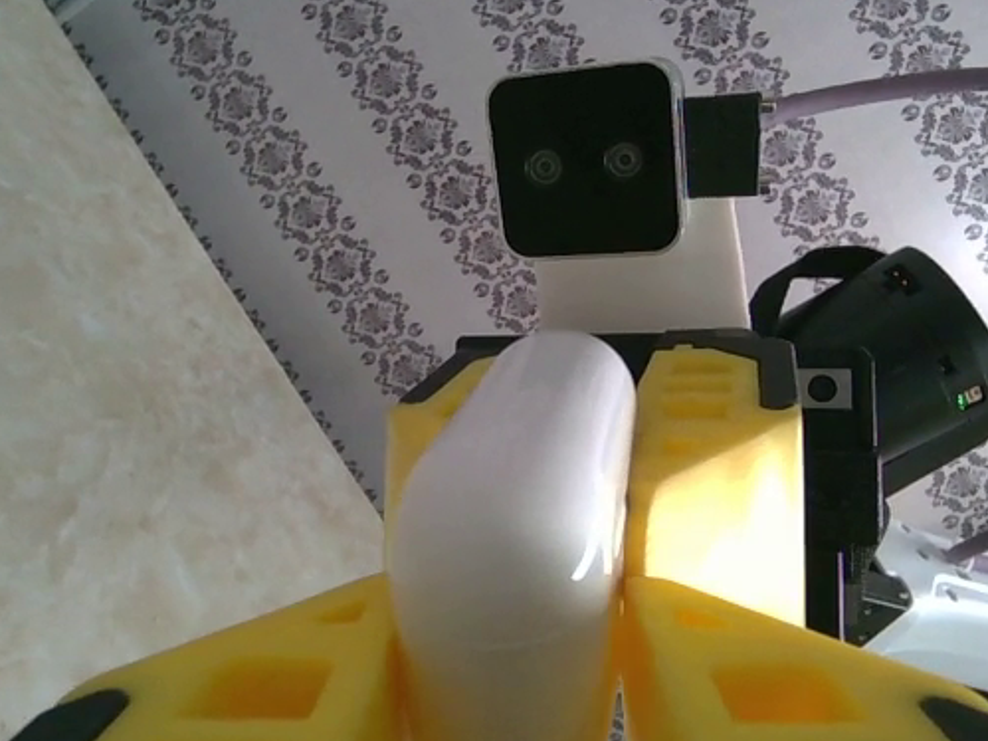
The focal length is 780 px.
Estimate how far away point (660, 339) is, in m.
0.173
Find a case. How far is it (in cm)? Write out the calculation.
Position in the image: (509, 520)
Edges: (389, 552), (618, 572)
Size in the image = sqrt((618 - 389)^2 + (572 - 552)^2) = 230 px
True size: about 2.4 cm
Depth = focal length * true size / size in the image = 780 * 2.4 / 230 = 8.1 cm
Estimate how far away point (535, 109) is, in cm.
17.0
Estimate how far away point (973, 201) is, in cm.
65.4
